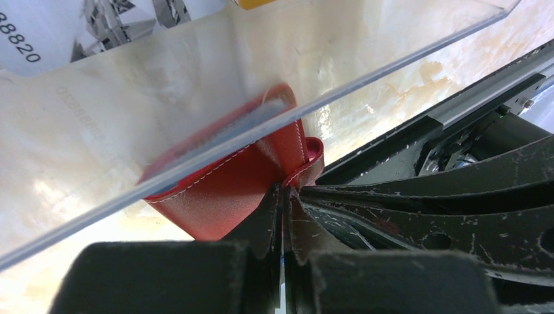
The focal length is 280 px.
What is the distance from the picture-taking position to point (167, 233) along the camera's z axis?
153 millimetres

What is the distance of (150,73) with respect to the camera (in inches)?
3.71

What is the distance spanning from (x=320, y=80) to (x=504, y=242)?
0.098m

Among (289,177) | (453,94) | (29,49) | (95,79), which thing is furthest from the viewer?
(453,94)

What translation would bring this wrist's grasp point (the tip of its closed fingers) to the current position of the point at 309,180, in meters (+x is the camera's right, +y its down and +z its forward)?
(0.015, -0.007, 0.005)

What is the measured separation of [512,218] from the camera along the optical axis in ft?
0.272

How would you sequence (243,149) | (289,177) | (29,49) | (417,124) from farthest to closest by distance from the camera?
(417,124) → (289,177) → (243,149) → (29,49)

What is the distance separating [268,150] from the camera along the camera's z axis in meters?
0.126

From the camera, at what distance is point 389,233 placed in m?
0.112

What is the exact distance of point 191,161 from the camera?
4.88 inches

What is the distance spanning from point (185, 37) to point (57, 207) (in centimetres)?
8.1

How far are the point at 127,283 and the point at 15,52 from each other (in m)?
0.064

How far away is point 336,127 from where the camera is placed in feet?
0.576

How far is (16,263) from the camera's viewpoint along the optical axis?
114 millimetres

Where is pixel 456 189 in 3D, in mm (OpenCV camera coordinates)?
(66, 12, 106)

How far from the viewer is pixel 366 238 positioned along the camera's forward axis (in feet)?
0.440

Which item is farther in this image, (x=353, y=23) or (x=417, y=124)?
(x=417, y=124)

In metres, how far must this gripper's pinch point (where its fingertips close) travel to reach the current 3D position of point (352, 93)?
0.071

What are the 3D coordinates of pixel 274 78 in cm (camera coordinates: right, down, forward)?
(-0.3, -3.5, 12.5)

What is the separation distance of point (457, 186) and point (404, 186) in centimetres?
2.2

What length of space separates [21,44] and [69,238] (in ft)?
0.294

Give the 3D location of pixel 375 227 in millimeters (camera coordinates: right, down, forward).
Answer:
(39, 29, 117)

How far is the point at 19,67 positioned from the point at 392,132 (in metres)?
0.236

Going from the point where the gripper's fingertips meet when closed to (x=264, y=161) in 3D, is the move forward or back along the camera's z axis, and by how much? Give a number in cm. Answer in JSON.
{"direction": "back", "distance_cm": 2.1}

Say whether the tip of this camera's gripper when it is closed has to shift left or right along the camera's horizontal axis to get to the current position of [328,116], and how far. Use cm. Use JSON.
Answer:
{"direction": "right", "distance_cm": 2.7}

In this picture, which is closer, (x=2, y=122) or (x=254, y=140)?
(x=2, y=122)

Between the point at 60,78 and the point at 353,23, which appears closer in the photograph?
the point at 60,78
